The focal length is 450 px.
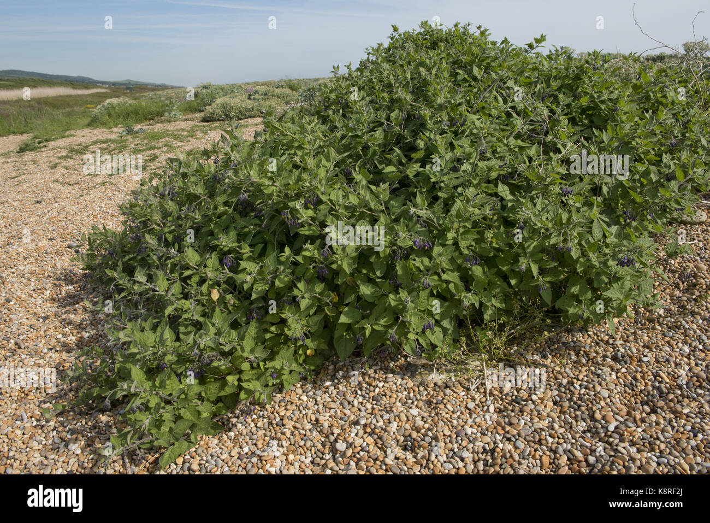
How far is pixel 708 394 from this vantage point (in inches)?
110

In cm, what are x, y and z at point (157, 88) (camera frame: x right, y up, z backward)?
(-1503, 1310, -3419)

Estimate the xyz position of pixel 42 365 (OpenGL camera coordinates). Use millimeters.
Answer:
(-2631, -878, -3789)

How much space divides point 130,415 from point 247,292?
3.79 ft

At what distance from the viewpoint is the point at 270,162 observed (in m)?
3.39

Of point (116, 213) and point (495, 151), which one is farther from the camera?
point (116, 213)

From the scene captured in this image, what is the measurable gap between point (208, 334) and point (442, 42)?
5113mm

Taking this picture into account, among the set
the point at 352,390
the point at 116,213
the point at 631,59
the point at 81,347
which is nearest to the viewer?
the point at 352,390

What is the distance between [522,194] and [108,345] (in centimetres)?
328

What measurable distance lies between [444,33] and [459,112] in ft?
10.4

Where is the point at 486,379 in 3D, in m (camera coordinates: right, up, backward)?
(0.92, -0.82, -3.14)

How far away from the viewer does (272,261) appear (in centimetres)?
323

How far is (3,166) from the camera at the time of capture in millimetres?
10406

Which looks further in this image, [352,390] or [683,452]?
[352,390]

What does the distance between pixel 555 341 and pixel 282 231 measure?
2.25 metres

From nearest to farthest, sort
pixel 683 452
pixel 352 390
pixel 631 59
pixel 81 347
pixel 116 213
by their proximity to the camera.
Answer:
pixel 683 452 → pixel 352 390 → pixel 81 347 → pixel 631 59 → pixel 116 213

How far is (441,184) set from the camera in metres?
3.31

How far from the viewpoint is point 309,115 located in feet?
17.2

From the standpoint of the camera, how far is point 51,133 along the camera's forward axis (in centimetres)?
1344

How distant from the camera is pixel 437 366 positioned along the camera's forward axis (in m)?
3.31

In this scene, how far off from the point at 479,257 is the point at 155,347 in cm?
228

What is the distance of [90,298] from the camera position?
4.66m
